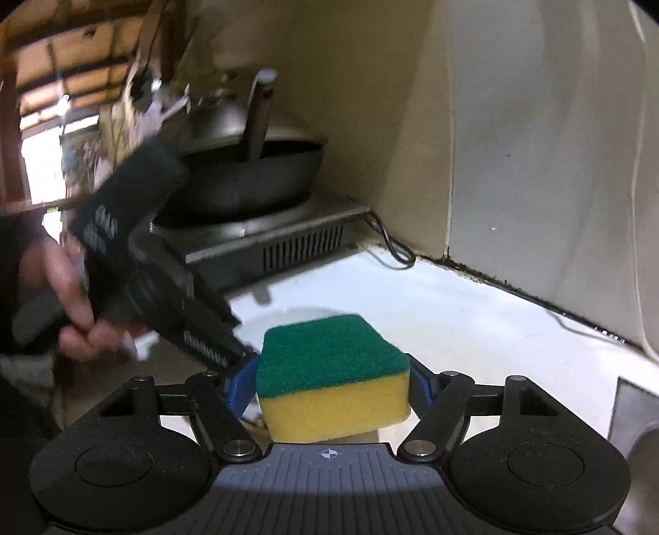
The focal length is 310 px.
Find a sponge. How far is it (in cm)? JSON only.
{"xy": [330, 377], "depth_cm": 10.9}
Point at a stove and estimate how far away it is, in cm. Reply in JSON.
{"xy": [232, 255], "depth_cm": 34.4}
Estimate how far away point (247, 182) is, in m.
0.321
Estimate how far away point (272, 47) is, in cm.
51.3
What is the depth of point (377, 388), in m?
0.109
